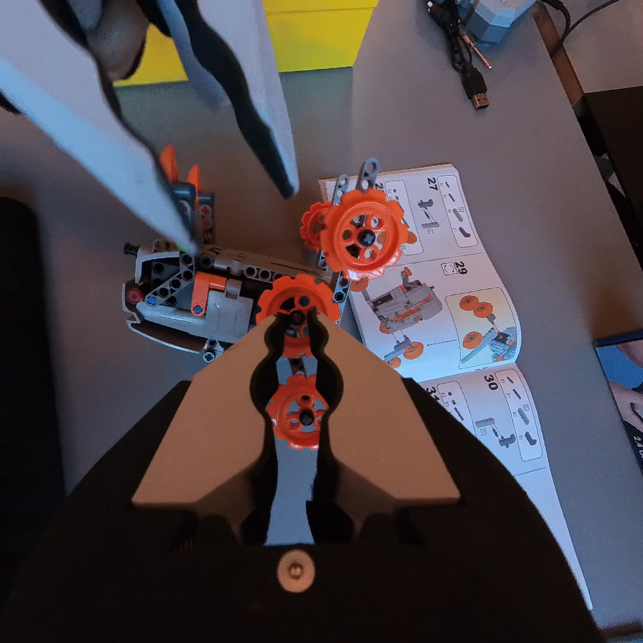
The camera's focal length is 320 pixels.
Operator: what is distance of the grey brick model at (200, 294) to the camera
Robot: 170 millimeters
Operator: Along the viewing direction, how far away is the bench at (437, 106)?
Robot: 331 millimeters
Operator: Can you tell how far the spot at pixel (486, 457) is from the camera?
Robot: 73 millimeters
Operator: Looking at this photo, what's the depth of the spot at pixel (469, 28)?
Robot: 350 millimeters
Operator: From where this photo was taken, how far away is the spot at pixel (277, 167)?
Robot: 109 millimeters
Operator: I need the actual distance from the grey brick model at (200, 294) to the bench at (437, 106), not the on-screen one.
Robot: 302 millimeters
Operator: Given the spot at pixel (392, 94) and the spot at pixel (35, 192), return the one farther from the camera.
Robot: the spot at pixel (392, 94)
Operator: Is the spot at pixel (291, 252) more than 520 millimeters from where the picture was taken? (Y/N)
Robot: N
